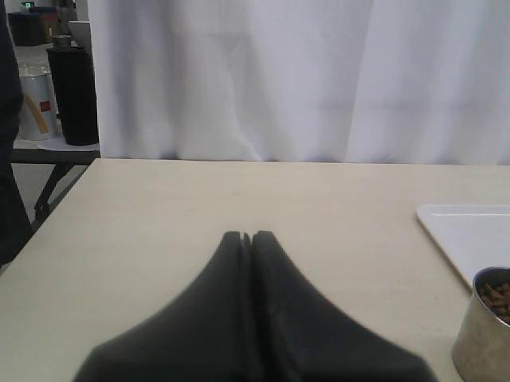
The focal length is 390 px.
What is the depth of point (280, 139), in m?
0.679
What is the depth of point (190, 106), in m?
0.639
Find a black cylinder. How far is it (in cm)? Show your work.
Location: (69, 63)
Edge pixels: (67, 48), (85, 144)
Apparent size = sqrt((85 - 67)^2 + (144 - 48)^2) = 98 px
True size ≈ 19.5 cm
Depth = focal length * true size / apparent size = 390 * 19.5 / 98 = 77.6 cm
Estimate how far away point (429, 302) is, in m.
0.412
